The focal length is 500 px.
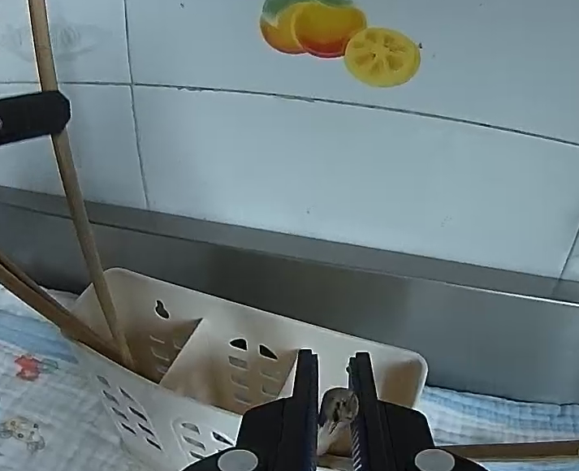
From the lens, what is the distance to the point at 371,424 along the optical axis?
0.090 metres

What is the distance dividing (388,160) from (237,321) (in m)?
0.143

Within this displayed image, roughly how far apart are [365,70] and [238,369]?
200mm

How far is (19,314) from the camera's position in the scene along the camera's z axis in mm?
445

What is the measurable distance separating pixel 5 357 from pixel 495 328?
0.429m

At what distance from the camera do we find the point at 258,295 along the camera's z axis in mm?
387

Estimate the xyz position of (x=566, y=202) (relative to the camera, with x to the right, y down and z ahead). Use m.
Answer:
(0.188, -0.023, 0.304)

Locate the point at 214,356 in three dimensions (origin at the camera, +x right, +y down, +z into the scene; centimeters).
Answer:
(-4.6, 7.2, 29.4)

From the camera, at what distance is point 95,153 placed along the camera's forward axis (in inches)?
15.18

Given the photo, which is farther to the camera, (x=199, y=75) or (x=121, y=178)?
(x=121, y=178)

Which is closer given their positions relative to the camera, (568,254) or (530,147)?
(530,147)

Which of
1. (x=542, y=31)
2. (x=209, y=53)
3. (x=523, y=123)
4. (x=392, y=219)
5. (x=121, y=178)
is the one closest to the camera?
(x=542, y=31)

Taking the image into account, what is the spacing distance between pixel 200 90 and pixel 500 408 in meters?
0.342

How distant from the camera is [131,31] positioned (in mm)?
316

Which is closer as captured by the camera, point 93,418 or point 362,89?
point 362,89

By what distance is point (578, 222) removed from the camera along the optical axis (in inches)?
12.17

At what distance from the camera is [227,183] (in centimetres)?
37.0

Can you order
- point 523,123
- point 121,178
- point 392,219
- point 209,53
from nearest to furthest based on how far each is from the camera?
1. point 523,123
2. point 209,53
3. point 392,219
4. point 121,178

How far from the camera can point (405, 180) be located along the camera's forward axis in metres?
0.330

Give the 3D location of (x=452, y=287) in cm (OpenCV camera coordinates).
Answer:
(11.4, 3.7, 33.7)

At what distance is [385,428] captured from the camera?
8.8cm

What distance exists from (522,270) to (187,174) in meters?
0.263

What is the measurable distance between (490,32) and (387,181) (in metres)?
0.123
